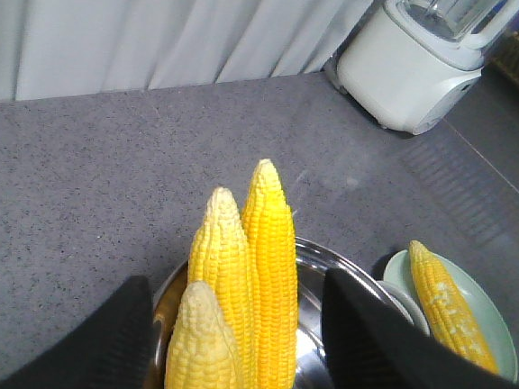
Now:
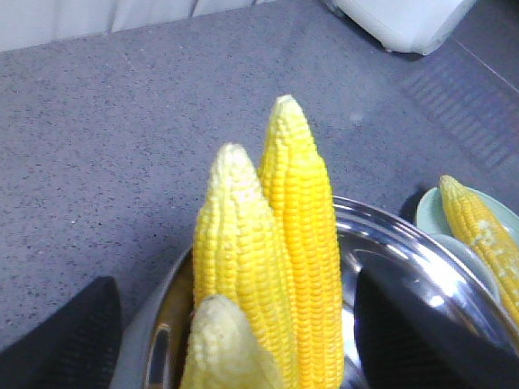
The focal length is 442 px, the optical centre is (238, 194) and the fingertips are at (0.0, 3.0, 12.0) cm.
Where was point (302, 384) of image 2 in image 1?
[259, 379]
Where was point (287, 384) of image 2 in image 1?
[246, 370]
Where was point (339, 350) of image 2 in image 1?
[291, 357]
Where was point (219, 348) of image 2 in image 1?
[197, 313]
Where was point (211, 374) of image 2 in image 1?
[190, 330]
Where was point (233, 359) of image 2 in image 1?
[205, 322]
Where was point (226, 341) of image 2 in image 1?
[202, 308]
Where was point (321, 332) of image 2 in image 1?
[277, 338]
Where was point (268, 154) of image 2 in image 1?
[250, 198]
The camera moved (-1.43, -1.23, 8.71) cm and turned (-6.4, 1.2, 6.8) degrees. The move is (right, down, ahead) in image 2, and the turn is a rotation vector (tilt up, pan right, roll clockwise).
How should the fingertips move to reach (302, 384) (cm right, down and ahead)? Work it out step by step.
In image 1: (259, 379)
Lens distortion: small
Without the rotation = (259, 379) rotated by (6.4, -1.2, -6.8) degrees = (267, 320)
Disparity in y = 320 − 384 = -64 px
Pixels from centre = 320 − 194 = 126 px
Depth = (focal length × move down − pixels from centre × move ahead) / disparity = (442 × (-1.23) − 126 × 8.71) / (-64) = (-543.66 − 1097.46) / (-64) = -1641.12 / (-64) = 25.6 cm
Right of the camera ≈ 3.7 cm
Down from the camera ≈ 10.8 cm
Offset = (right, down, depth) − fingertips = (3.7, 10.8, 25.6) − (0.0, 3.0, 12.0) = (3.7, 7.8, 13.6) cm
Between the fingers? no
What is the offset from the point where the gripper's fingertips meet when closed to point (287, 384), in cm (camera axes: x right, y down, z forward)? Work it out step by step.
In image 1: (246, 370)
Lens distortion: small
Without the rotation = (246, 370) rotated by (6.4, -1.2, -6.8) degrees = (254, 314)
Disparity in y = 314 − 384 = -70 px
Pixels from centre = 314 − 194 = 120 px
Depth = (focal length × move down − pixels from centre × move ahead) / disparity = (442 × (-1.23) − 120 × 8.71) / (-70) = (-543.66 − 1045.2) / (-70) = -1588.86 / (-70) = 22.7 cm
Right of the camera ≈ 2.5 cm
Down from the camera ≈ 9.6 cm
Offset = (right, down, depth) − fingertips = (2.5, 9.6, 22.7) − (0.0, 3.0, 12.0) = (2.5, 6.6, 10.7) cm
Between the fingers? no
